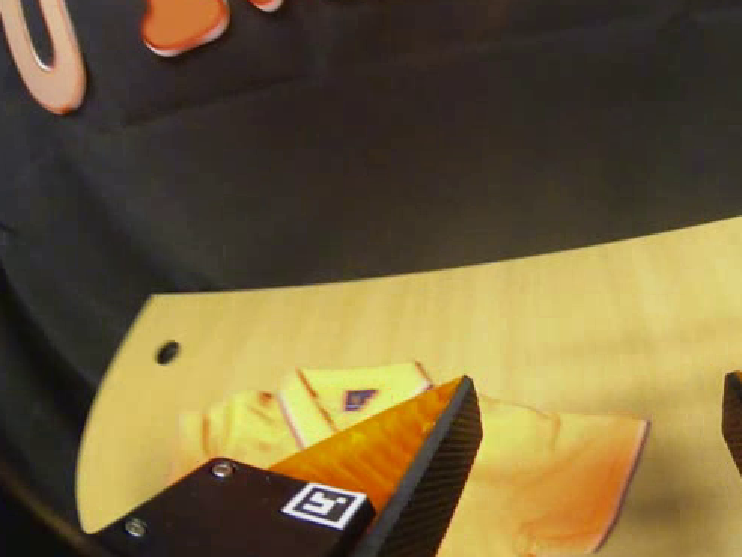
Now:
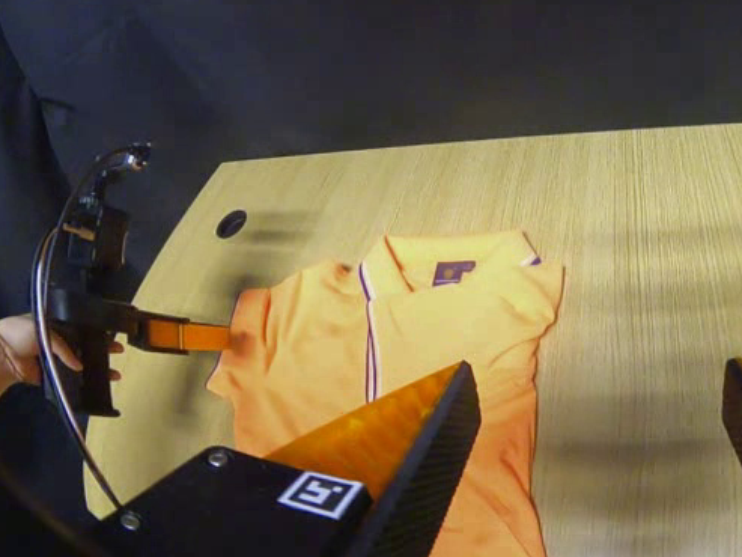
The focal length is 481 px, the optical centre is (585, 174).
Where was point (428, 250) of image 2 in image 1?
[336, 380]
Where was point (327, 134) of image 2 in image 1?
[241, 272]
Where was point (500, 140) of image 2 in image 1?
[395, 274]
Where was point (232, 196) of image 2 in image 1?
[164, 327]
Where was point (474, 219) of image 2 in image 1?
[375, 352]
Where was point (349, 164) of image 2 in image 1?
[264, 300]
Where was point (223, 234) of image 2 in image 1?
[161, 361]
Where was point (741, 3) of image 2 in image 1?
[588, 132]
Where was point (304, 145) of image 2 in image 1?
[223, 281]
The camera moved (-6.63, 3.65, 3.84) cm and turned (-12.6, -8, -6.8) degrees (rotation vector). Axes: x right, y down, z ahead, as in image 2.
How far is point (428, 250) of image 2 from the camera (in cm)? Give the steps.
In image 1: (336, 380)
Lens distortion: too large to triangulate
Depth ≈ 45.1 cm
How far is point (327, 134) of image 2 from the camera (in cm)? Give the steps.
In image 1: (241, 272)
Lens distortion: too large to triangulate
Depth ≈ 59.1 cm
